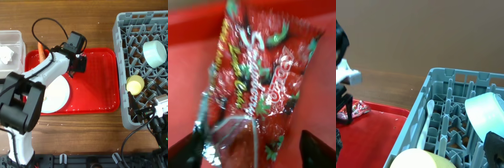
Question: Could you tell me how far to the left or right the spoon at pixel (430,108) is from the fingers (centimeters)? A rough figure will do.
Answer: Maybe 4 centimeters right.

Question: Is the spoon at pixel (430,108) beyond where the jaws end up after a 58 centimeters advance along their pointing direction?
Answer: no

